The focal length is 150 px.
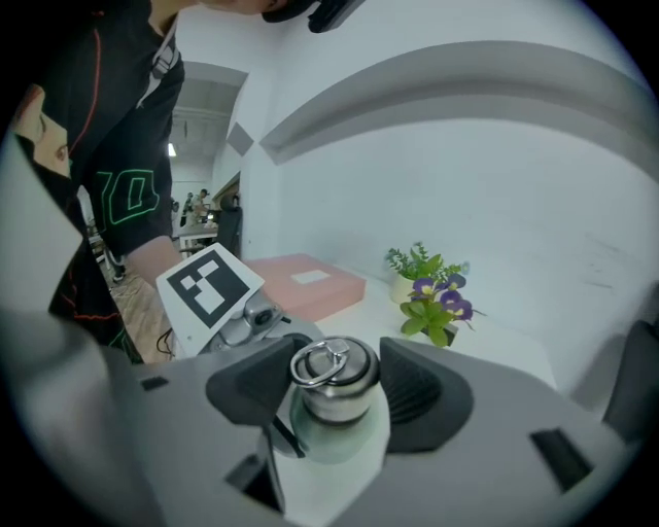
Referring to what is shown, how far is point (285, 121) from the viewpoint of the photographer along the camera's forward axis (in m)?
0.637

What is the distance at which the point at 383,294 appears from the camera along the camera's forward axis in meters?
0.457

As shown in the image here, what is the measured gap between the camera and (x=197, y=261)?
12.0cm

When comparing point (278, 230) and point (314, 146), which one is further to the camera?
point (278, 230)

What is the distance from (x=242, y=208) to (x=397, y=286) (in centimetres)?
124.2

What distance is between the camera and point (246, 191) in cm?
99.5

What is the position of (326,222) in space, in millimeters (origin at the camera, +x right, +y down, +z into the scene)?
(-38, -185, 726)

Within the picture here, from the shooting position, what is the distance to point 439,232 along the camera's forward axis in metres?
0.401

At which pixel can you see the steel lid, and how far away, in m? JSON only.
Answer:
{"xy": [337, 380], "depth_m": 0.077}

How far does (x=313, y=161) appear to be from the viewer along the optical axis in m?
0.725

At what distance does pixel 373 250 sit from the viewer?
0.573 metres

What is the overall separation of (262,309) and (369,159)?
60.3cm

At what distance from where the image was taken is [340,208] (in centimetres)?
65.3

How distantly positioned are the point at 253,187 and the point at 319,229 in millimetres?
642

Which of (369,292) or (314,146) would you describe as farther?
(314,146)

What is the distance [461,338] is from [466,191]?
0.372 metres

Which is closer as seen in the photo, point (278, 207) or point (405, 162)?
point (405, 162)

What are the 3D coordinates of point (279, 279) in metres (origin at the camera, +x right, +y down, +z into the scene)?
(-0.133, 0.043, 0.359)
